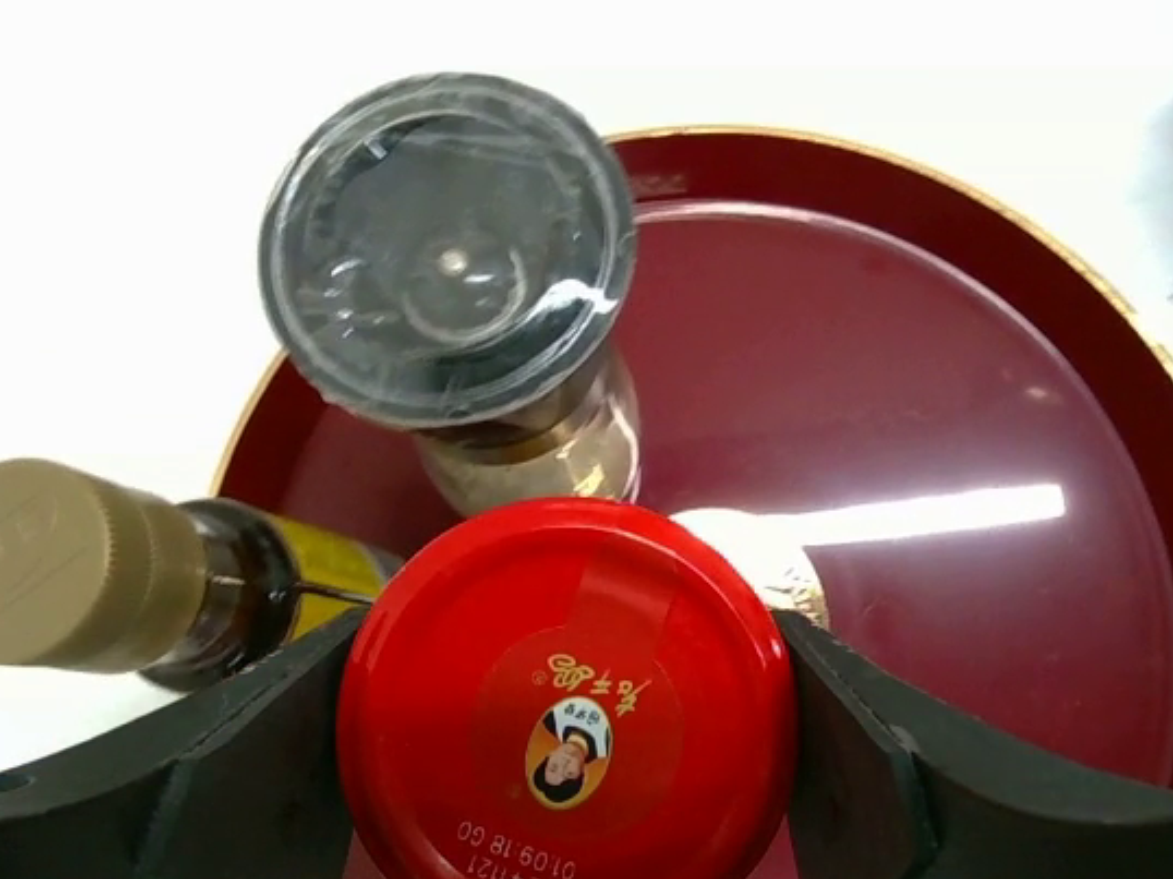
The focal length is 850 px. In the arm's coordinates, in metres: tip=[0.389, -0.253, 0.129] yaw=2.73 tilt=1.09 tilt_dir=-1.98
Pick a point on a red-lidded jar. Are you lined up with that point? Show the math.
Red-lidded jar: at (567, 725)
Going straight down, the gripper lands at: (571, 630)
Gap right in the picture ~ 0.001 m
Gap up in the picture ~ -0.016 m
Picture right, in the arm's axes = (cos(yaw), sin(yaw)) = (cos(2.73), sin(2.73)) = (-0.916, 0.400)
Picture up, in the arm's axes = (-sin(yaw), cos(yaw)) = (-0.400, -0.916)
Move = gap right * picture right + gap up * picture up = 0.001 * (-0.916, 0.400) + (-0.016) * (-0.400, -0.916) = (0.005, 0.015) m
New position = tip + move = (0.389, -0.253) + (0.005, 0.015) = (0.394, -0.238) m
Distance to move = sqrt(0.005**2 + 0.015**2) = 0.016 m
Lined up (within 0.02 m)? 0.016 < 0.02, so yes
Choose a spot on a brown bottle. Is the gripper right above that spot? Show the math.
Brown bottle: at (51, 566)
Going straight down, the gripper lands at: (571, 630)
Gap right in the picture ~ -0.067 m
Gap up in the picture ~ 0.004 m
Picture right, in the arm's axes = (cos(yaw), sin(yaw)) = (cos(2.73), sin(2.73)) = (-0.916, 0.400)
Picture up, in the arm's axes = (-sin(yaw), cos(yaw)) = (-0.400, -0.916)
Move = gap right * picture right + gap up * picture up = -0.067 * (-0.916, 0.400) + 0.004 * (-0.400, -0.916) = (0.060, -0.030) m
New position = tip + move = (0.389, -0.253) + (0.060, -0.030) = (0.449, -0.283) m
Distance to move = sqrt(0.060**2 + (-0.030)**2) = 0.067 m
Lined up (within 0.02 m)? 0.067 >= 0.02, so no
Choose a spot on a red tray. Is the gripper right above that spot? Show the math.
Red tray: at (868, 358)
Going straight down, the gripper lands at: (571, 630)
Gap right in the picture ~ 0.089 m
Gap up in the picture ~ 0.096 m
Picture right, in the arm's axes = (cos(yaw), sin(yaw)) = (cos(2.73), sin(2.73)) = (-0.916, 0.400)
Picture up, in the arm's axes = (-sin(yaw), cos(yaw)) = (-0.400, -0.916)
Move = gap right * picture right + gap up * picture up = 0.089 * (-0.916, 0.400) + 0.096 * (-0.400, -0.916) = (-0.120, -0.052) m
New position = tip + move = (0.389, -0.253) + (-0.120, -0.052) = (0.269, -0.305) m
Distance to move = sqrt((-0.120)**2 + (-0.052)**2) = 0.131 m
Lined up (within 0.02 m)? 0.131 >= 0.02, so no
